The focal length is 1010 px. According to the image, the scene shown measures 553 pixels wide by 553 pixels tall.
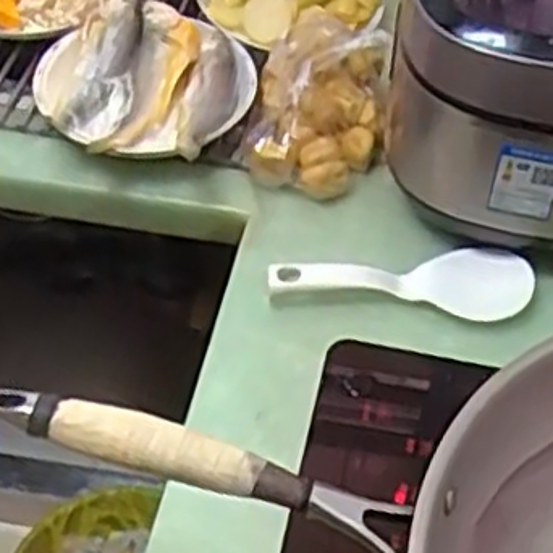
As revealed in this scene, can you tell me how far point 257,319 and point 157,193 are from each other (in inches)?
5.93

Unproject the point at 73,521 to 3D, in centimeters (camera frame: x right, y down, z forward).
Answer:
(-23.9, 28.9, 125.6)

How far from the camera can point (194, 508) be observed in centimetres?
65.6

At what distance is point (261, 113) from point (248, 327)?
7.99 inches

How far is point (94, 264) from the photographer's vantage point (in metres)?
1.37

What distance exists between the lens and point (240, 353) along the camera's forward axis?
73.6 centimetres

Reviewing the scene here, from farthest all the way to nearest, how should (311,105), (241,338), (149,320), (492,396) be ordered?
(149,320)
(311,105)
(241,338)
(492,396)

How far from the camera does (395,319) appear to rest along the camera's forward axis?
0.76m

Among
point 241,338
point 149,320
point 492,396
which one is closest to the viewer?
point 492,396

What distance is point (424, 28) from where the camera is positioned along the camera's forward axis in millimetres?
676

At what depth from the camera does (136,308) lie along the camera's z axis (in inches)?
54.56

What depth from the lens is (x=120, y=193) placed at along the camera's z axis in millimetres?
842

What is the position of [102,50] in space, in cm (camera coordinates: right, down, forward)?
(-15.3, -20.0, 89.2)

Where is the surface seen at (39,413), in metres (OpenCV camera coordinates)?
(-0.109, 0.062, 0.484)

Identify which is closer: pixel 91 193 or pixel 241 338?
pixel 241 338

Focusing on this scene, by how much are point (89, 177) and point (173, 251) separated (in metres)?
0.45

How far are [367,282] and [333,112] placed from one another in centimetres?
16.8

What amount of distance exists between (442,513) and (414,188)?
13.74 inches

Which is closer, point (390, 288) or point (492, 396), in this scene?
point (492, 396)

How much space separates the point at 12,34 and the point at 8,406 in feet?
1.77

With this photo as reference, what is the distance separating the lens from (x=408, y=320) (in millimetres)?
754

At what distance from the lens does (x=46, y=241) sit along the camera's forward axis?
1.37 m
